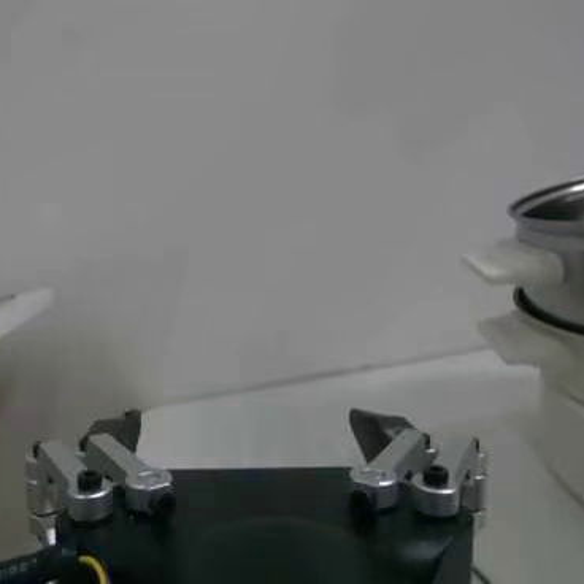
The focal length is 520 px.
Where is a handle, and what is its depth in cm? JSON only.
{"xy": [511, 262], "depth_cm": 35.5}
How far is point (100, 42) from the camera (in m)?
0.655
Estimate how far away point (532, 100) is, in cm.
62.0
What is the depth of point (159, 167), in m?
0.684
